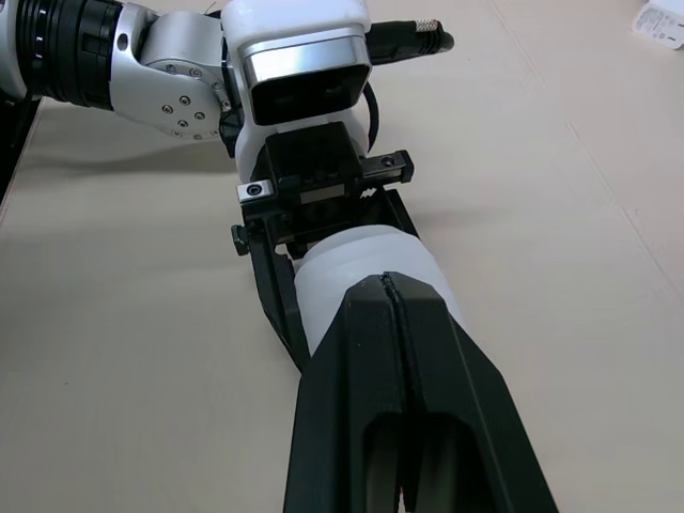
So how far away from us is the surface at (433, 46) in this picture?
a) 37 mm b) 76 mm c) 18 mm d) 156 mm
d
Given the surface at (288, 347) and the surface at (308, 298), return the one closer to the camera.
a) the surface at (288, 347) b) the surface at (308, 298)
b
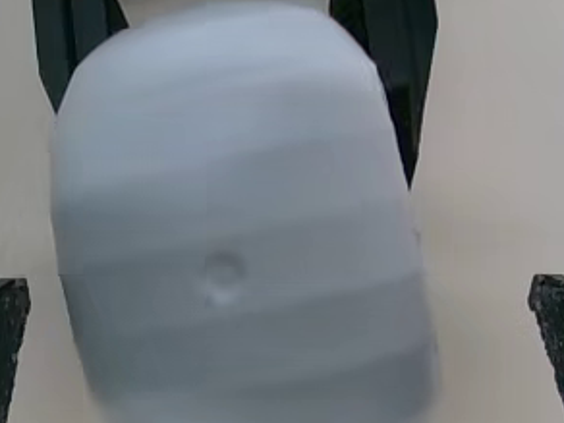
So how far away from us is the surface at (99, 279) in this picture?
a) 99 mm b) 25 mm c) 63 mm d) 40 mm
a
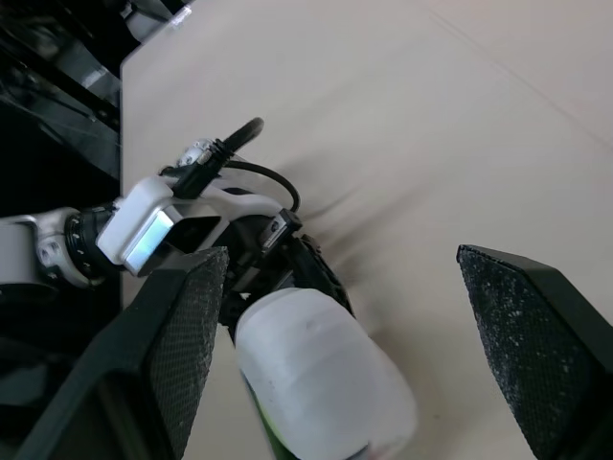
So how far away from us is the surface at (584, 308) in this picture?
a) 22 mm b) 13 mm c) 38 mm d) 65 mm
d
